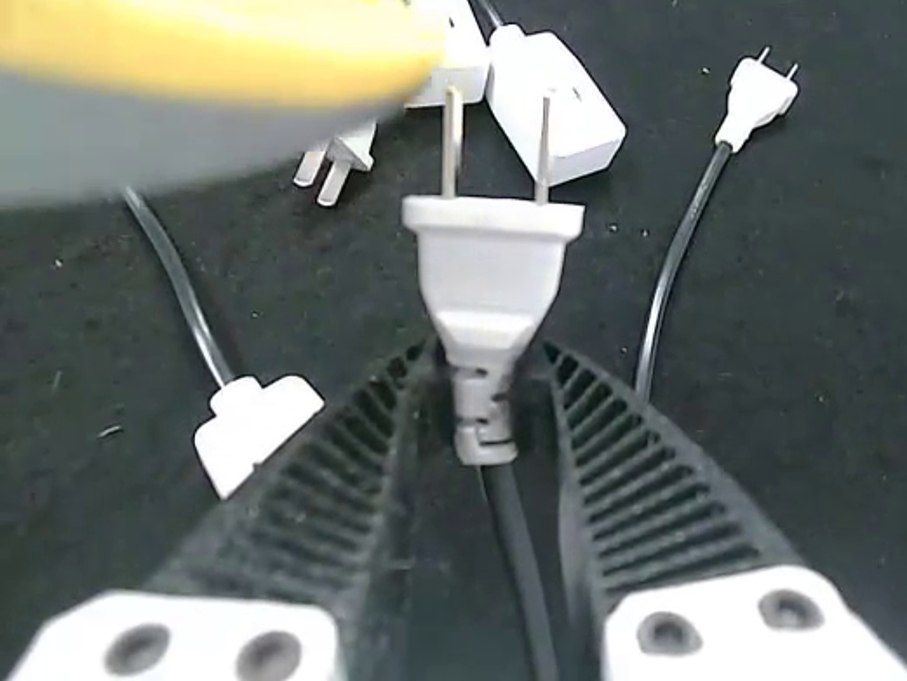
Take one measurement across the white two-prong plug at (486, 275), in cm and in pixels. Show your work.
Physical span: about 1.9 cm
Edges: (419, 256), (554, 295)
Span in pixels = sqrt((554 - 419)^2 + (295 - 256)^2) = 141 px
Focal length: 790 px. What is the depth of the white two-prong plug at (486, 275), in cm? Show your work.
Depth = focal length * physical span / span in pixels = 790 * 1.9 / 141 = 10.6 cm
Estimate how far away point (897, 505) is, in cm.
22.5
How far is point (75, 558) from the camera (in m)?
0.18
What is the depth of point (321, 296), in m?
0.22
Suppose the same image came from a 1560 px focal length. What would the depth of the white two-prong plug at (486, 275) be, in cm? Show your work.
Depth = focal length * physical span / span in pixels = 1560 * 1.9 / 141 = 21.0 cm
